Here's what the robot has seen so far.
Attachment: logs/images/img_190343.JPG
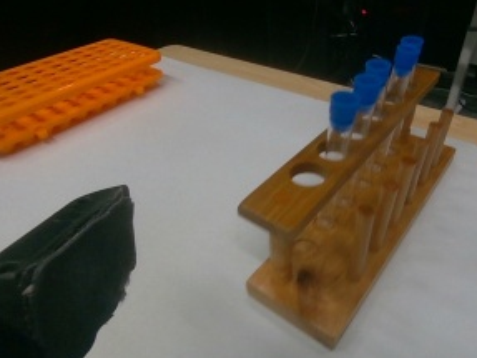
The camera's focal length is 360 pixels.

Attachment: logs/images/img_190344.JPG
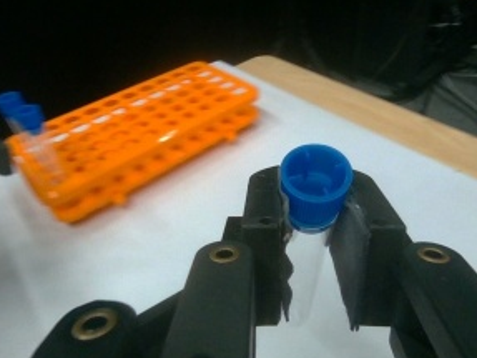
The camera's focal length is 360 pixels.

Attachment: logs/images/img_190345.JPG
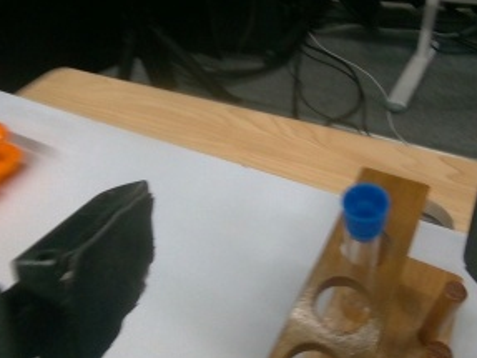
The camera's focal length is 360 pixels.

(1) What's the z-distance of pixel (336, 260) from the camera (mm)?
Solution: It's 153 mm away.
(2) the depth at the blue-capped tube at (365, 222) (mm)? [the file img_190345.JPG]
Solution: Approximately 118 mm.
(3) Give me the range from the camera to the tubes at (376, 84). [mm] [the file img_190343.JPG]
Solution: Depth: 214 mm.
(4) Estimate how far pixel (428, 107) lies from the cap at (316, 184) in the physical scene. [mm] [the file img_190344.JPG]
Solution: About 1664 mm.
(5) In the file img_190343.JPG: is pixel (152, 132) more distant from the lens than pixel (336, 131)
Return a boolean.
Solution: True
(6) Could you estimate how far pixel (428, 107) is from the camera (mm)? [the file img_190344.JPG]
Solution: Somewhere near 1508 mm.
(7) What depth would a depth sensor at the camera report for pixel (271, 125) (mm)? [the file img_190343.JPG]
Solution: Maybe 425 mm.
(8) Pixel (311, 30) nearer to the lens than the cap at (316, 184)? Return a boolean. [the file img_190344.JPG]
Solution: False
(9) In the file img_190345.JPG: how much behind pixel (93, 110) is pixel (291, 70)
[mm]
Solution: By about 1121 mm.
